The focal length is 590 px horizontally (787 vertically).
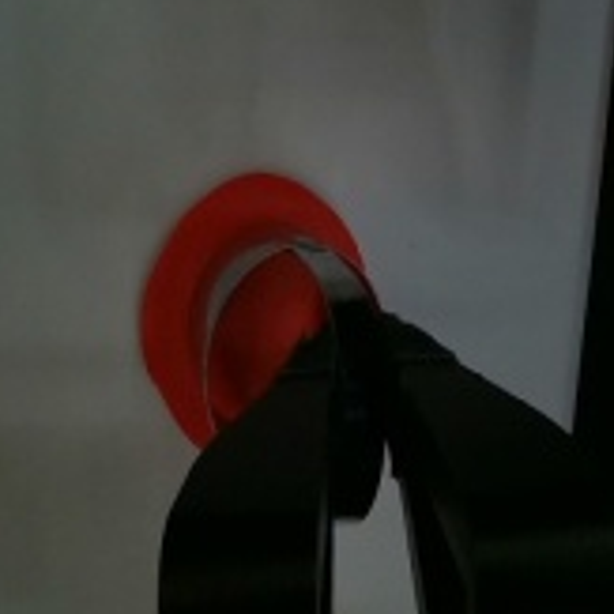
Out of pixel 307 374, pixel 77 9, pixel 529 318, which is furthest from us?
pixel 529 318

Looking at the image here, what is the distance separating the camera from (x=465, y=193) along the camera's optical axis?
23.0cm

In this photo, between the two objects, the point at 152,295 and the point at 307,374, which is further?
the point at 152,295

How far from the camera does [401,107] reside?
21.9 cm

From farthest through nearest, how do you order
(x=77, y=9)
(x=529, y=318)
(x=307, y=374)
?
(x=529, y=318) → (x=77, y=9) → (x=307, y=374)

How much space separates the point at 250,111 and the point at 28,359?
0.328 ft

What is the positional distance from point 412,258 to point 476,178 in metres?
0.04

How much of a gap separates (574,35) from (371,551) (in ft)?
0.58

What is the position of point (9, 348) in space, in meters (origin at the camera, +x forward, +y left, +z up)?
(0.204, 0.101, -0.010)

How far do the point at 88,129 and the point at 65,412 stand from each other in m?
0.07

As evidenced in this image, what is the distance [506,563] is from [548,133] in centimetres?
19.5

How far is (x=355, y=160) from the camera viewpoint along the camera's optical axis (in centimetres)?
21.8

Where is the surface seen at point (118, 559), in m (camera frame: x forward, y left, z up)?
(0.225, 0.070, -0.071)

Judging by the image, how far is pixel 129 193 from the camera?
203 mm

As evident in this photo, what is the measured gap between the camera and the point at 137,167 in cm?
20.3

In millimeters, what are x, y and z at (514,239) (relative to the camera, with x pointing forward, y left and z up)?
(238, -85, 21)

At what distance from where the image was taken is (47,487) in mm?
215

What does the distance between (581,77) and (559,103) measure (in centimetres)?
1.3

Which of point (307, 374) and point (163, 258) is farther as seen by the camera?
point (163, 258)

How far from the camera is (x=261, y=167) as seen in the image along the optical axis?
212 mm

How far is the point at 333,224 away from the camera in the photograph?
0.22m

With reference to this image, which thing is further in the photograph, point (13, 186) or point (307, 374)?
point (13, 186)

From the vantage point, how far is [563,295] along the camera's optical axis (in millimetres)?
248
